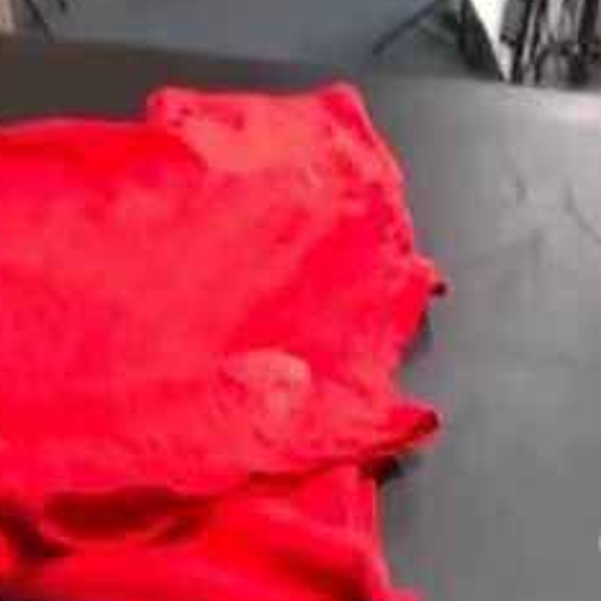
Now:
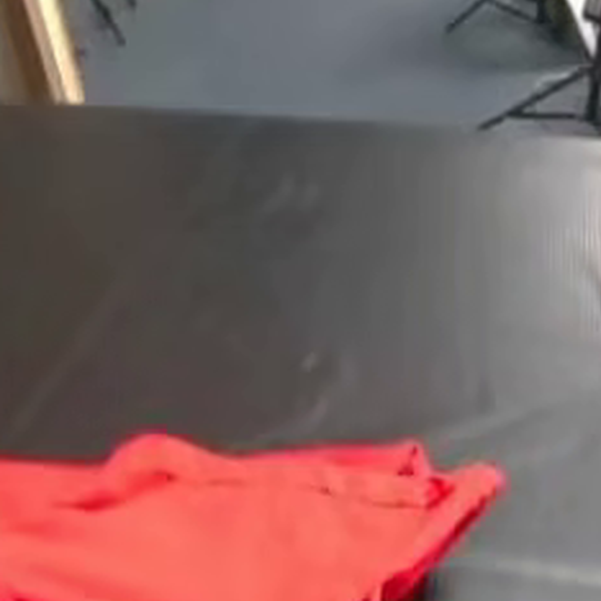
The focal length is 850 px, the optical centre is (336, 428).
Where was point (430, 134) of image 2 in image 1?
[375, 73]
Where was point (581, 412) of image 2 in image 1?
[506, 259]
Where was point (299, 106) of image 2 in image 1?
hidden
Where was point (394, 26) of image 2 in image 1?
[320, 45]
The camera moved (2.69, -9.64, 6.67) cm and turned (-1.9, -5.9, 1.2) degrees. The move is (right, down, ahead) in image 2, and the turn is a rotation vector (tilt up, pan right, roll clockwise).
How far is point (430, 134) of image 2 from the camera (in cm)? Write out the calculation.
Same point in image 1: (375, 73)
Lens distortion: small
Corrected for the turn = (375, 73) rotated by (1.9, 5.9, -1.2) degrees = (457, 34)
Parallax in y = 34 − 134 = -100 px
Pixels from centre = 34 − 428 = -394 px
Depth = (focal length × move down − pixels from centre × move ahead) / parallax = (850 × (-9.64) − (-394) × 6.67) / (-100) = (-8194 − (-2627.98)) / (-100) = -5566.02 / (-100) = 55.7 cm
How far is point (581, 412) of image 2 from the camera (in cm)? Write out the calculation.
Same point in image 1: (506, 259)
Lens distortion: small
Corrected for the turn = (506, 259) rotated by (1.9, 5.9, -1.2) degrees = (597, 220)
Parallax in y = 220 − 412 = -192 px
Pixels from centre = 220 − 428 = -208 px
Depth = (focal length × move down − pixels from centre × move ahead) / parallax = (850 × (-9.64) − (-208) × 6.67) / (-192) = (-8194 − (-1387.36)) / (-192) = -6806.64 / (-192) = 35.5 cm
